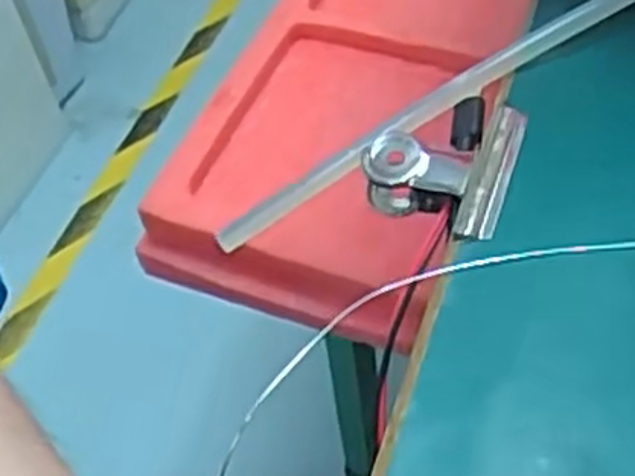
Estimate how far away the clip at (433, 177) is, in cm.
30.5
